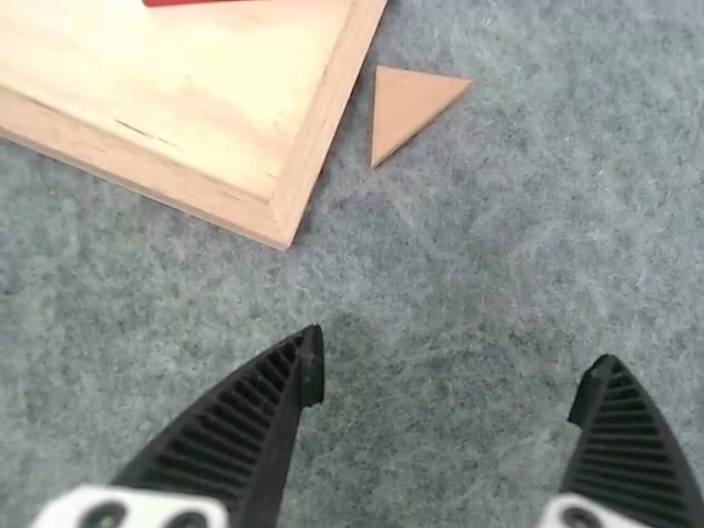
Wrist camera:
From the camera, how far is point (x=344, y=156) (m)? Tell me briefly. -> Point (x=344, y=156) lies at roughly 0.167m from the camera.
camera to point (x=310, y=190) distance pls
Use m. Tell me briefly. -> The distance between the lens and point (x=310, y=190) is 0.152m.
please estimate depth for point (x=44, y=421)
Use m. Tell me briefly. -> Point (x=44, y=421) lies at roughly 0.131m from the camera.
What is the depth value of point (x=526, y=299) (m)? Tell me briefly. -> Looking through the camera, point (x=526, y=299) is about 0.181m away.
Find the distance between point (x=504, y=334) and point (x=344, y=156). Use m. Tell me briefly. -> The segment joining point (x=504, y=334) and point (x=344, y=156) has a length of 0.084m.
